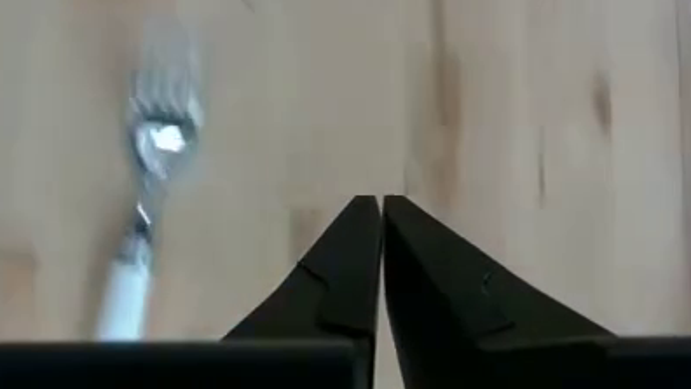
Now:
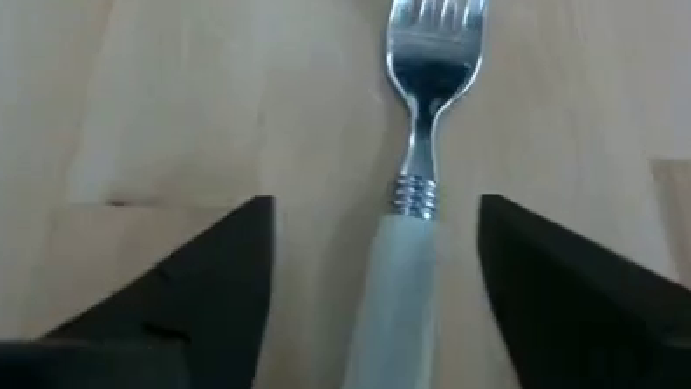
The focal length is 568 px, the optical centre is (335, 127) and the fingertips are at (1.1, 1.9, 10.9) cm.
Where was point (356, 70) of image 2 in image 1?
[106, 137]
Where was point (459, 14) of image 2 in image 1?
[178, 111]
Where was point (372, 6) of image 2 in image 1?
[119, 85]
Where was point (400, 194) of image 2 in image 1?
[125, 247]
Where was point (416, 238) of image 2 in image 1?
[131, 281]
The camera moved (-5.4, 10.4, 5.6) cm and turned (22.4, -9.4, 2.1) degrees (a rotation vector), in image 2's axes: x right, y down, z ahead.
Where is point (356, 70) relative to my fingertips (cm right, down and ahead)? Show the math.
Match in image 1: (106, 137)
Lens distortion: small
With the camera's turn undone = (106, 137) rotated by (-22.4, 9.4, -2.1) degrees = (199, 374)
Shift in y = 374 − 70 = 304 px
Pixels from centre = 374 − 127 = 247 px
Depth = (focal length × move down − pixels from centre × move ahead) ÷ shift = (568 × 10.4 − 247 × 5.6) ÷ 304 = (5907.2 − 1383.2) ÷ 304 = 4524 ÷ 304 = 14.9 cm
Right of the camera = (x − centre x) × depth ÷ focal length = (356 − 335) × 14.9 ÷ 568 = 0.6 cm
Down from the camera = (y − centre y) × depth ÷ focal length = (70 − 127) × 14.9 ÷ 568 = -1.5 cm
From the fingertips = (right, down, depth) − fingertips = (0.6, -1.5, 14.9) − (1.1, 1.9, 10.9) = (-0.5, -3.4, 4.0) cm
Between the fingers? no
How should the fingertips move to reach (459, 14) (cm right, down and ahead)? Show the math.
Match in image 1: (178, 111)
Lens distortion: small
With the camera's turn undone = (178, 111) rotated by (-22.4, 9.4, -2.1) degrees = (272, 344)
Shift in y = 344 − 14 = 330 px
Pixels from centre = 344 − 127 = 217 px
Depth = (focal length × move down − pixels from centre × move ahead) ÷ shift = (568 × 10.4 − 217 × 5.6) ÷ 330 = (5907.2 − 1215.2) ÷ 330 = 4692 ÷ 330 = 14.2 cm
Right of the camera = (x − centre x) × depth ÷ focal length = (459 − 335) × 14.2 ÷ 568 = 3.1 cm
Down from the camera = (y − centre y) × depth ÷ focal length = (14 − 127) × 14.2 ÷ 568 = -2.8 cm
From the fingertips = (right, down, depth) − fingertips = (3.1, -2.8, 14.2) − (1.1, 1.9, 10.9) = (2.0, -4.7, 3.3) cm
Between the fingers? no
